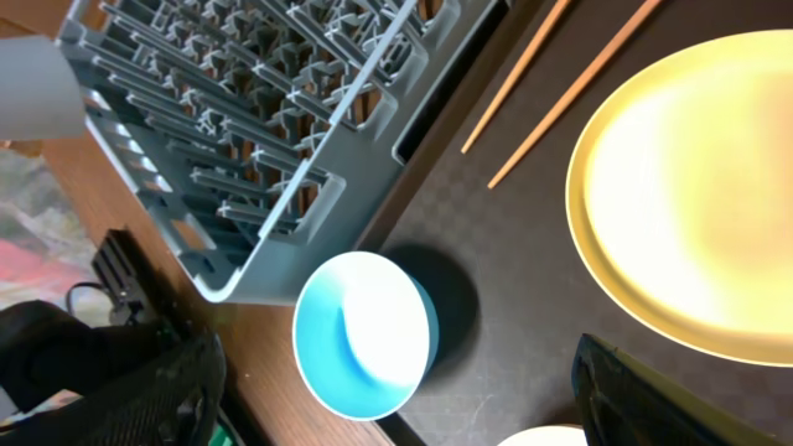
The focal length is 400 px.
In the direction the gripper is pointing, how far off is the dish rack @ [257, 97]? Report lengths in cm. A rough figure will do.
37 centimeters
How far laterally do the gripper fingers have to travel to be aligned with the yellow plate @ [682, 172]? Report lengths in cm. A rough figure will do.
Right by 18 centimeters
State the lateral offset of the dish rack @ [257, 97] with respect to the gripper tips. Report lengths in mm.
Left by 147 millimeters
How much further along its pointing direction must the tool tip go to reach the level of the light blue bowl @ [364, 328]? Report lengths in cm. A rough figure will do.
20 centimeters
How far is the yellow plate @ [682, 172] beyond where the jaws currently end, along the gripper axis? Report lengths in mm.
168 millimeters
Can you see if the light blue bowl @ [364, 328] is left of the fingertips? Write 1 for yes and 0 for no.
1
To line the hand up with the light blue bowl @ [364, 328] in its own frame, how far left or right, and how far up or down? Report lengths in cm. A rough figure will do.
Left by 2 centimeters, then down by 15 centimeters
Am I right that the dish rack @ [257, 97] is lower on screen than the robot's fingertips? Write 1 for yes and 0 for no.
0
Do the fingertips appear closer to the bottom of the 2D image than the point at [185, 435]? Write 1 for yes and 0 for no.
0
